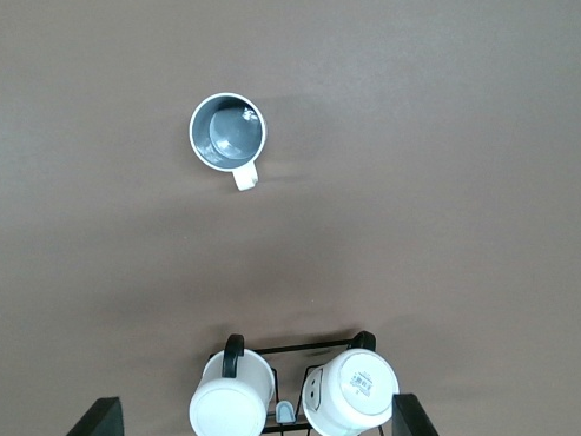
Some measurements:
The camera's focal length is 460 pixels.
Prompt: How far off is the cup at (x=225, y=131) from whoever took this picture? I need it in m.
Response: The cup at (x=225, y=131) sits about 0.584 meters away.

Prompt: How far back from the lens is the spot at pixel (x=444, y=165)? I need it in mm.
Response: Its depth is about 588 millimeters.

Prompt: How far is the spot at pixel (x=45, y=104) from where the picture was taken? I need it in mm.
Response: 589 millimeters, roughly.

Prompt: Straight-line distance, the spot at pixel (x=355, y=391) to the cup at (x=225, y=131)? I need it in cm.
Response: Around 34.7 centimeters, point to point.

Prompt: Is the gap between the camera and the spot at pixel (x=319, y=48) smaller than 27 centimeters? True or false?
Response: False

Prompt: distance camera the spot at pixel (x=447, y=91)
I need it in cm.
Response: Roughly 57.2 centimeters from the viewpoint.

